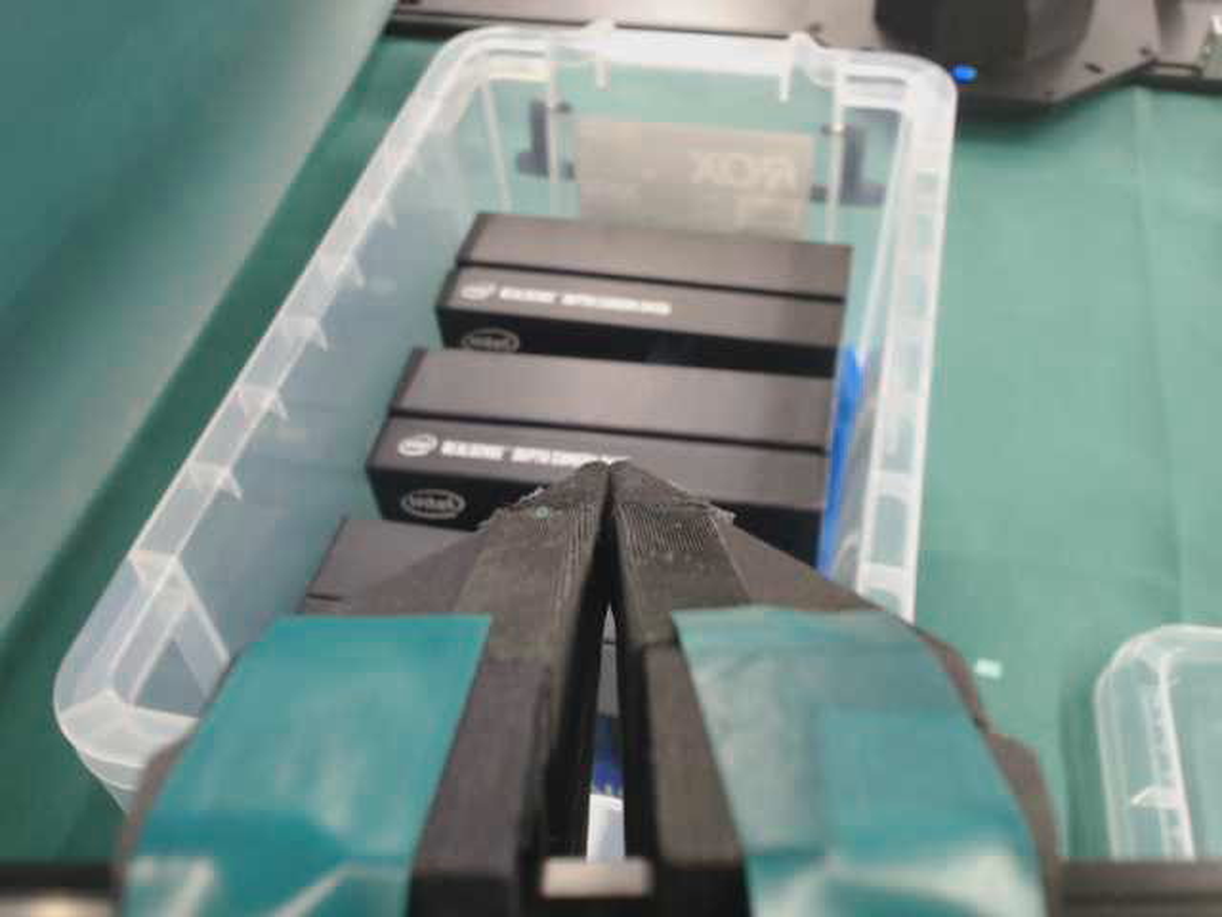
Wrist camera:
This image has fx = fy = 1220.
the box seen at <600, 396> estimated length	13.5 cm
the box seen at <600, 396> distance from lens	38.2 cm
